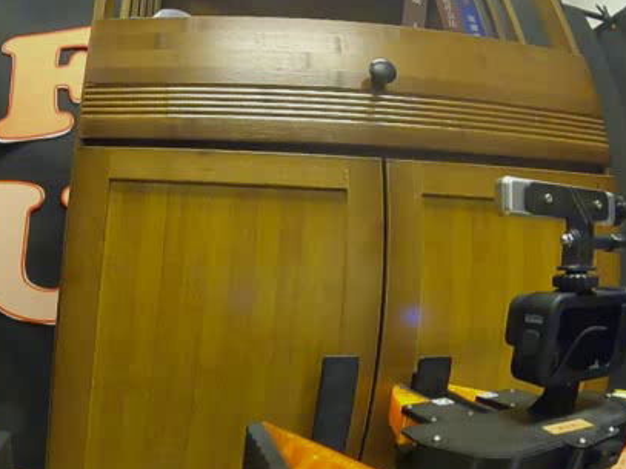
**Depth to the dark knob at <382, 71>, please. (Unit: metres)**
Approx. 0.454 m.

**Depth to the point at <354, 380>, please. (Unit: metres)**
Approx. 0.397 m.

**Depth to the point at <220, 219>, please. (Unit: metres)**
Approx. 0.430 m.

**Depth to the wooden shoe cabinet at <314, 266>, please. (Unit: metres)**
Approx. 0.440 m.

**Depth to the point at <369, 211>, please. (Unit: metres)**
Approx. 0.455 m.

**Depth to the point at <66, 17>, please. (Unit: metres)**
Approx. 0.911 m.

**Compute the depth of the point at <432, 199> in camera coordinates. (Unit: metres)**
Approx. 0.461 m.

